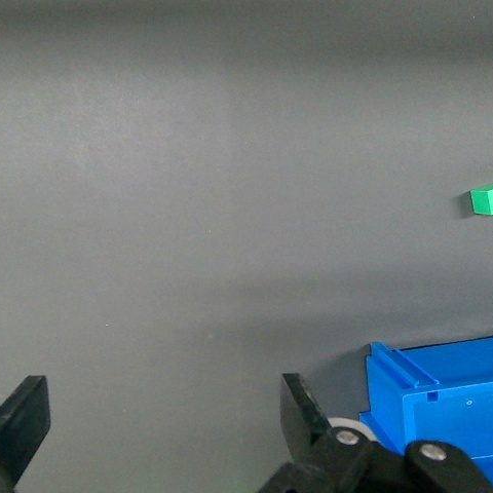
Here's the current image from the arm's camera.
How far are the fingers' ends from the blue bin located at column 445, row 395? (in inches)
17.5 in
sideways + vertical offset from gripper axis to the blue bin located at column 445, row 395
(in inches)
right: 12.2 in / down: 5.3 in
